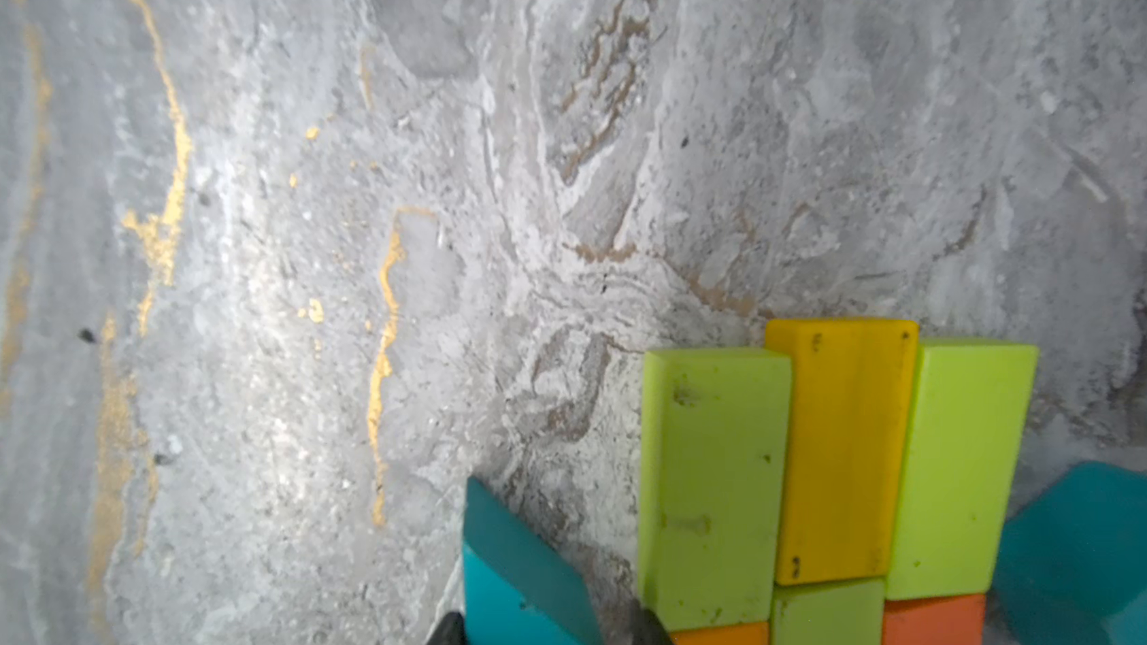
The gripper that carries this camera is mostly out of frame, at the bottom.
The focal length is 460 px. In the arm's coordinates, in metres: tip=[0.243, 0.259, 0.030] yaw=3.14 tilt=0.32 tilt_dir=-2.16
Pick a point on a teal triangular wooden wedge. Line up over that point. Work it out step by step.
Teal triangular wooden wedge: at (528, 636)
Going straight down, the gripper lands at: (555, 639)
Error right in the picture ≈ -0.006 m
Error up in the picture ≈ 0.007 m
Picture right, in the arm's axes = (cos(yaw), sin(yaw)) = (cos(3.14), sin(3.14)) = (-1.000, 0.002)
Picture up, in the arm's axes = (-sin(yaw), cos(yaw)) = (-0.002, -1.000)
Move = error right × picture right + error up × picture up = -0.006 × (-1.000, 0.002) + 0.007 × (-0.002, -1.000) = (0.006, -0.007) m
Goal = tip + move = (0.243, 0.259) + (0.006, -0.007) = (0.249, 0.252) m
Distance to move = √(0.006² + (-0.007)²) = 0.009 m
Already lined up (within 0.02 m)? 0.009 < 0.02, so yes
